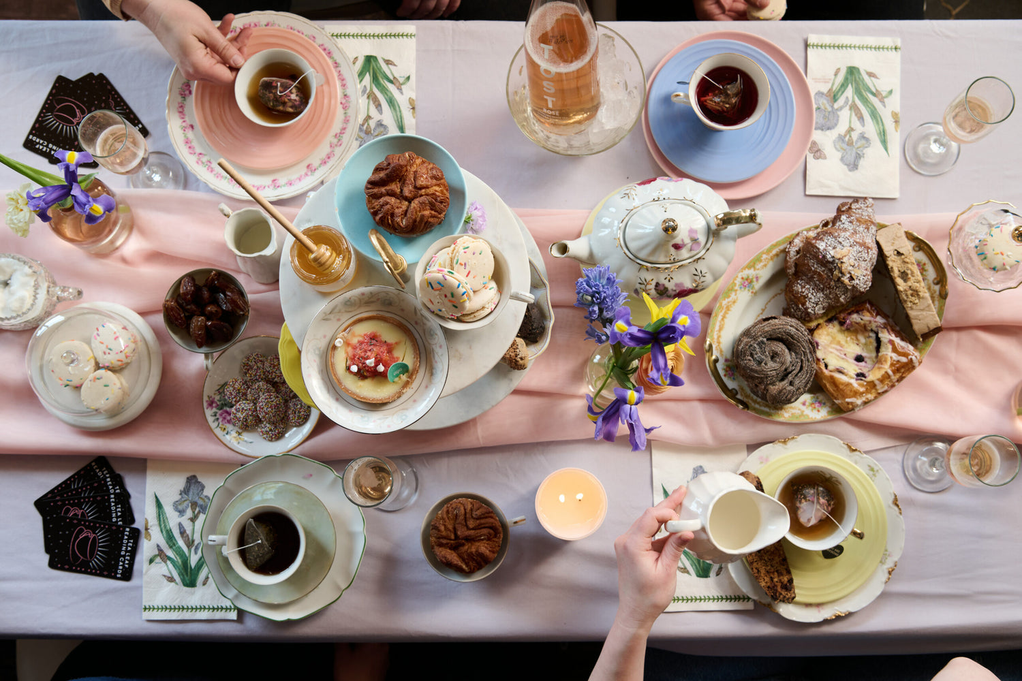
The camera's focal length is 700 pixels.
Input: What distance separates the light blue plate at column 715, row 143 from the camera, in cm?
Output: Approx. 83.8 cm.
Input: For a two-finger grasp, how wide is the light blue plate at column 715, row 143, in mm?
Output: Approx. 171 mm.
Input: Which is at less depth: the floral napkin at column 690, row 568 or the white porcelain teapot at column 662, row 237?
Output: The white porcelain teapot.
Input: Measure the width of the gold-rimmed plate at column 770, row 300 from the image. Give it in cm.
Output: Approx. 29.7 cm.
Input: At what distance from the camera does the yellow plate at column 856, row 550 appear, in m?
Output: Approx. 0.814 m.
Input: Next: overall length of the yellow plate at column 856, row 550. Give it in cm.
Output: Approx. 17.1 cm.
